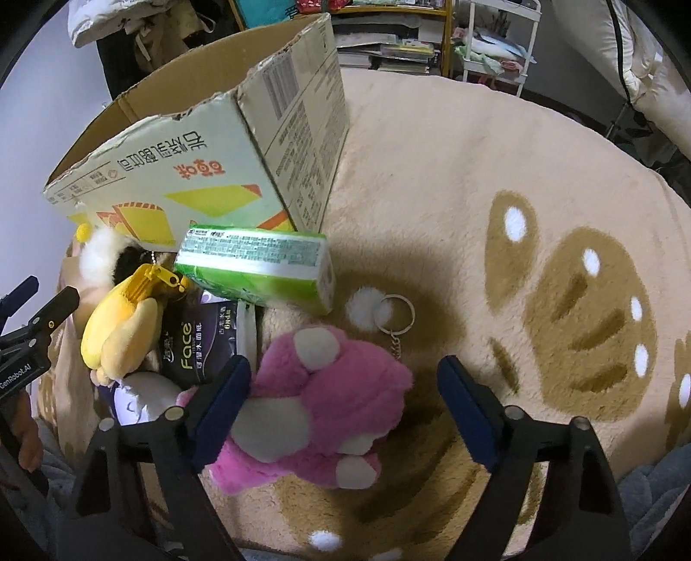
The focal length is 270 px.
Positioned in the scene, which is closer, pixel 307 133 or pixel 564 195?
pixel 307 133

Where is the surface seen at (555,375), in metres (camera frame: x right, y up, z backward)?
(0.133, -0.056, -0.121)

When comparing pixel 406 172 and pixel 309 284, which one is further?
pixel 406 172

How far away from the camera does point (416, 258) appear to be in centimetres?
16.1

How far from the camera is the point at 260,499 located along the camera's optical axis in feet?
0.403

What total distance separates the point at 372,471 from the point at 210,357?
9.7cm

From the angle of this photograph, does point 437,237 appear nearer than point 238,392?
No

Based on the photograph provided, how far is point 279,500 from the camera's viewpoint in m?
0.122

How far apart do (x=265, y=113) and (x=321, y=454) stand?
0.440 ft

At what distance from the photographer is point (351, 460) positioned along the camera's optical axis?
95 mm

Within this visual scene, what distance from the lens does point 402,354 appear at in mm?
143

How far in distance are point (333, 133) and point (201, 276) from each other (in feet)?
0.415

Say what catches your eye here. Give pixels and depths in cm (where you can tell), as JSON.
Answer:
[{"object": "dark tissue pack", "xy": [194, 345], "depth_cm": 12.7}, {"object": "blanket", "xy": [518, 194], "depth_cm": 16.7}, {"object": "pink plush", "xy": [320, 406], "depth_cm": 9.7}, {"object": "yellow plush", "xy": [121, 332], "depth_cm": 9.2}, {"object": "small white pompom keyring", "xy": [380, 314]}, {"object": "green tissue pack", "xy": [258, 263], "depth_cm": 10.8}]

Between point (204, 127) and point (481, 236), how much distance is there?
166mm

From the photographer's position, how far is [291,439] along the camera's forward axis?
3.84 inches

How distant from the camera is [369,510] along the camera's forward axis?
113mm

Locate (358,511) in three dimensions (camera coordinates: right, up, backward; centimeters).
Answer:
(0.9, -13.1, -11.4)

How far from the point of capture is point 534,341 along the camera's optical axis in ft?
0.431
